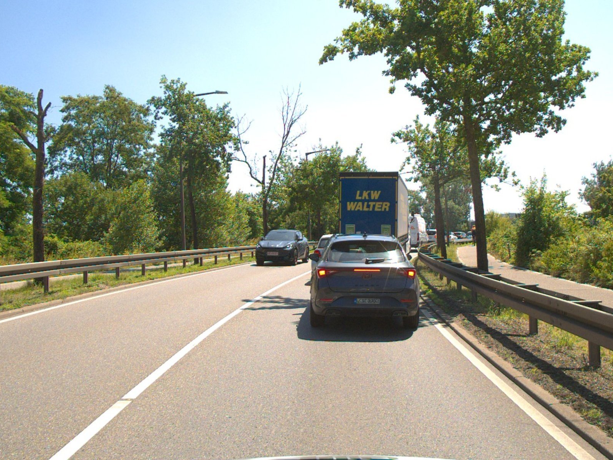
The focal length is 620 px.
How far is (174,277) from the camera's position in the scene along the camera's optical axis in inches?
788

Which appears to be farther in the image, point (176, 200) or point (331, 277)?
point (176, 200)

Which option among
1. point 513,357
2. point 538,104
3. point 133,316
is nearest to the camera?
point 513,357

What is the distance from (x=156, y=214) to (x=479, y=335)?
31211 mm

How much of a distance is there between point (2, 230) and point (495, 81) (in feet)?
77.9

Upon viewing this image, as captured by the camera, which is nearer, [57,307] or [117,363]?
[117,363]

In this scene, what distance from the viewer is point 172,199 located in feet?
131

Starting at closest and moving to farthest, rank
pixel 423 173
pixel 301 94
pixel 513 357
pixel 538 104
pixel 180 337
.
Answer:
pixel 513 357 < pixel 180 337 < pixel 538 104 < pixel 423 173 < pixel 301 94

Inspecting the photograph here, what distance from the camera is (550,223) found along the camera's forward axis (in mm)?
22776

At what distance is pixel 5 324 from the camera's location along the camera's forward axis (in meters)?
9.87

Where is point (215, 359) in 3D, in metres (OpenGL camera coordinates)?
(-1.08, -1.46, -7.36)

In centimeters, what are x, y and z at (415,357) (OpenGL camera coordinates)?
(132, -146, -742)

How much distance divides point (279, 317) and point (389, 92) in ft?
29.8

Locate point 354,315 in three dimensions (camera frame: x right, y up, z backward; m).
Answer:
(0.69, -1.18, -9.00)

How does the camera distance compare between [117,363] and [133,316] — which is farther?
[133,316]

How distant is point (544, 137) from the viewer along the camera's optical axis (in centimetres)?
1436

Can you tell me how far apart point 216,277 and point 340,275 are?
12118 millimetres

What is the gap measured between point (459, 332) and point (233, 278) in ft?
38.0

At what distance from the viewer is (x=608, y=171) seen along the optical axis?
27.5 meters

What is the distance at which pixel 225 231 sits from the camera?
141 ft

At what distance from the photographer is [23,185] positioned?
32136 millimetres

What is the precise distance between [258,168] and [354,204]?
13.1 metres

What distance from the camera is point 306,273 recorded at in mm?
22745
